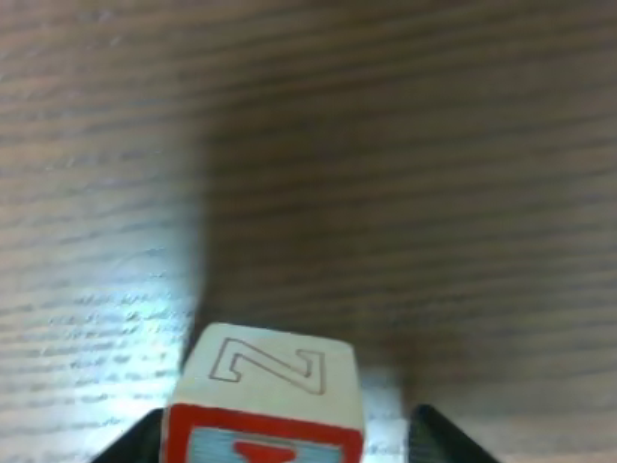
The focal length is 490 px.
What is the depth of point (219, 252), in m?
0.10
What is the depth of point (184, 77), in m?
0.09
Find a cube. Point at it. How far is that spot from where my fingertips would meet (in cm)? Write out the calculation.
Where the fingertips would meet: pixel (285, 446), depth: about 9.5 cm
Cube: pixel (262, 442), depth: about 7.2 cm
Forward = object depth - fingertip depth = 7.2 - 9.5 = -2.3 cm
Right of the fingertips: about -0.3 cm
Down from the fingertips: about -0.9 cm
Distance = sqrt(forward^2 + right^2 + down^2) = sqrt((-2.3)^2 + (-0.3)^2 + (-0.9)^2) = 2.5 cm
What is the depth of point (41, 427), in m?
0.11
